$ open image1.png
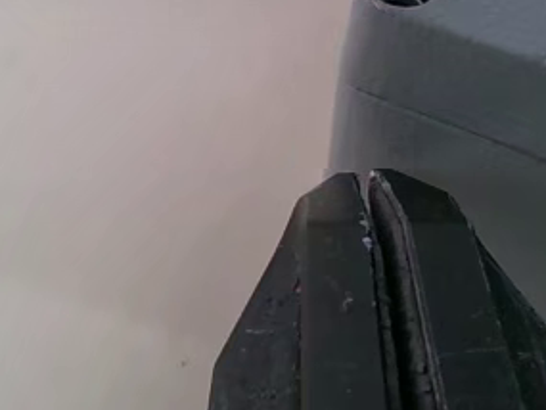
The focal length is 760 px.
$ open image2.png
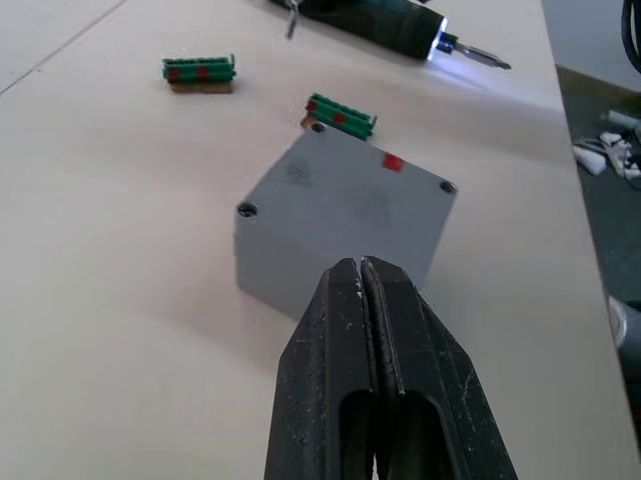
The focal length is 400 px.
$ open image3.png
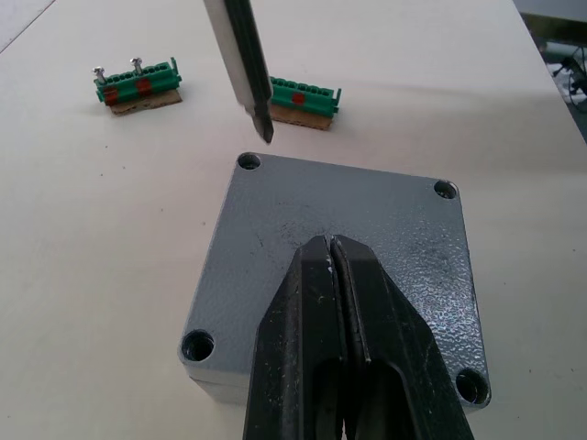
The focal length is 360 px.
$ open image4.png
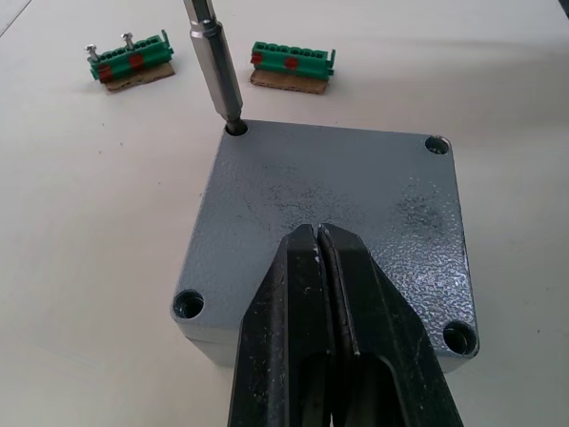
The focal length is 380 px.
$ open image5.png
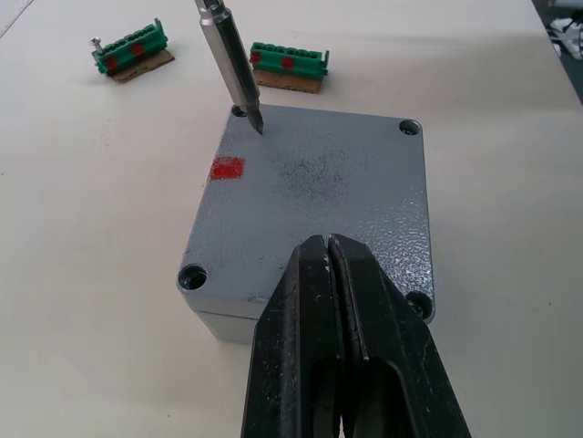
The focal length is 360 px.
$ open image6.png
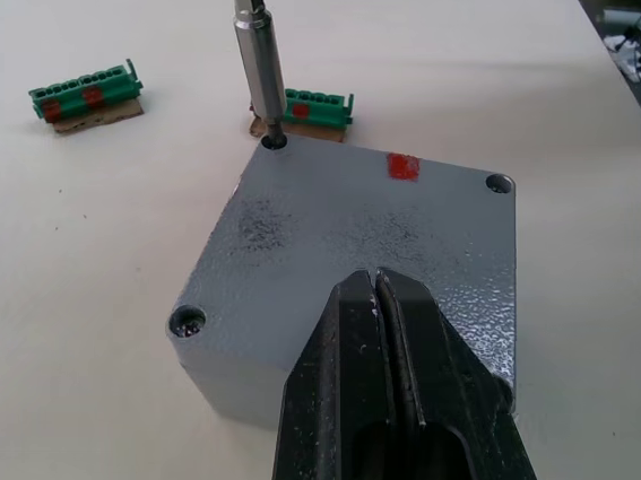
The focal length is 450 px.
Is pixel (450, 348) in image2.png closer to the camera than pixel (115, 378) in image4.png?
yes
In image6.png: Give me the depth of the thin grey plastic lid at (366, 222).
~0.109 metres
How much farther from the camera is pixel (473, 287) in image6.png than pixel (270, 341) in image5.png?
0.037 metres
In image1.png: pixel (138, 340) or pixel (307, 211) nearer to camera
pixel (307, 211)
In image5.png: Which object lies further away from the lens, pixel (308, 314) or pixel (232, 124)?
pixel (232, 124)
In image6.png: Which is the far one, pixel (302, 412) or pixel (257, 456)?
pixel (257, 456)
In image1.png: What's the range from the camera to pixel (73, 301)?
~0.124 metres
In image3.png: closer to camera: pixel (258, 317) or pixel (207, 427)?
pixel (258, 317)
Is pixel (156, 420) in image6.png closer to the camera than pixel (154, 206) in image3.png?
yes
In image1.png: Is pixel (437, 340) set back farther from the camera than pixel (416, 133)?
no
